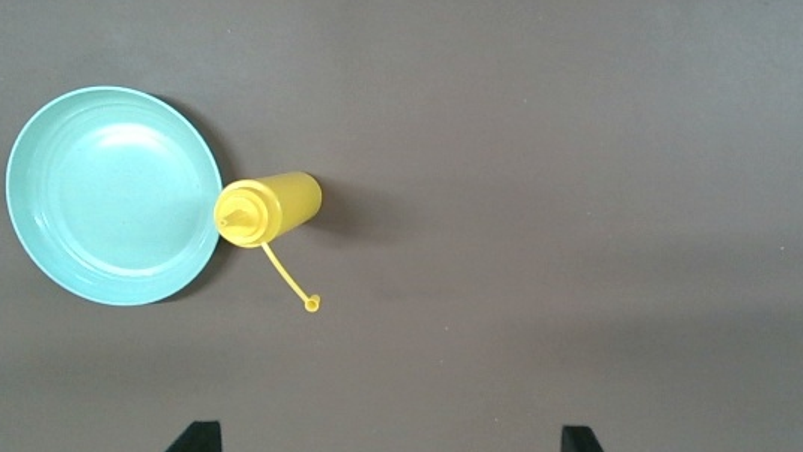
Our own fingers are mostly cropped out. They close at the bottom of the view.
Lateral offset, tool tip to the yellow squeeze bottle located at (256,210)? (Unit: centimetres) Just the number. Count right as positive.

-10.7

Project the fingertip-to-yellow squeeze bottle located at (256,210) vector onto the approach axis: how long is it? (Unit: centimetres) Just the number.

23.5

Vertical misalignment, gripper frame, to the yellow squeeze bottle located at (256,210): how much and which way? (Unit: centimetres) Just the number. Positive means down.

-4.4

